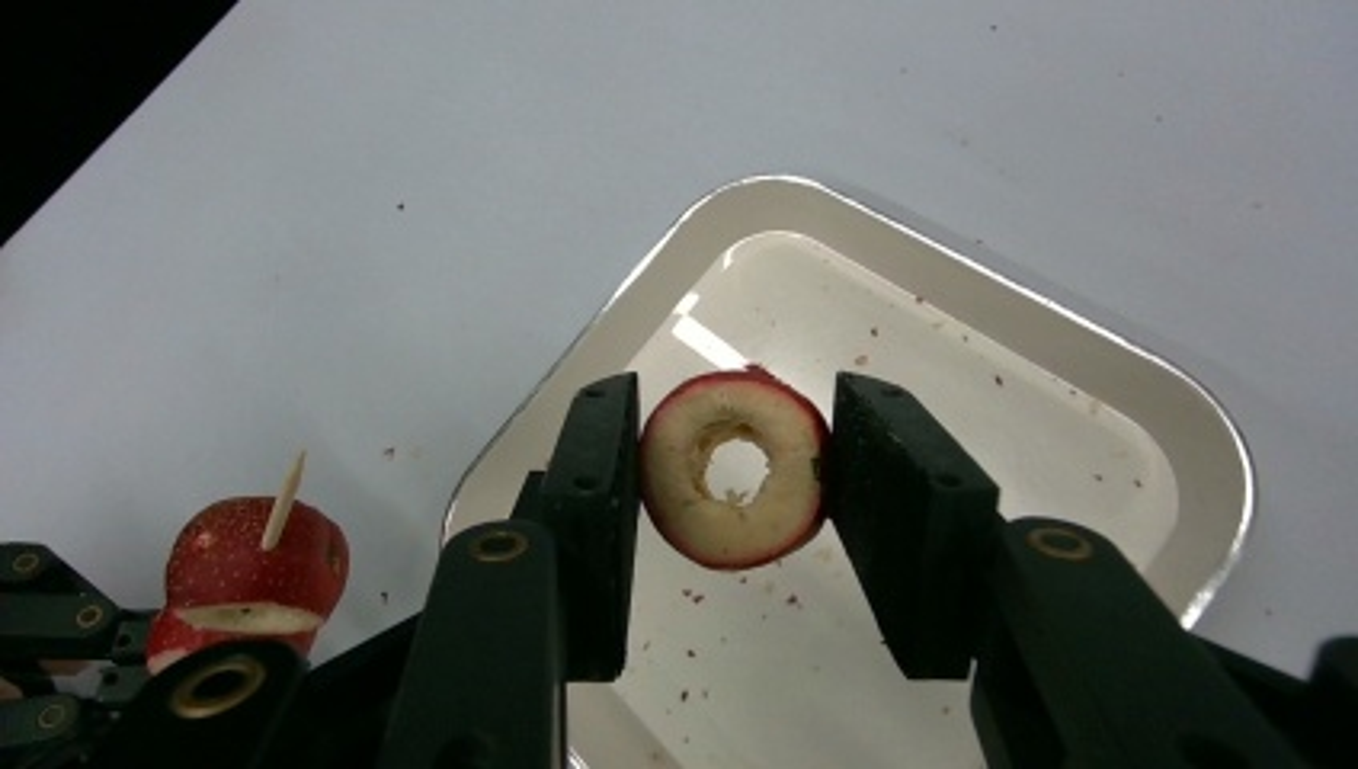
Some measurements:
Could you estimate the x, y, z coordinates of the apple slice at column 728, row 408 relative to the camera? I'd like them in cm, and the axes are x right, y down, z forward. 0.6, 0.3, 8.5
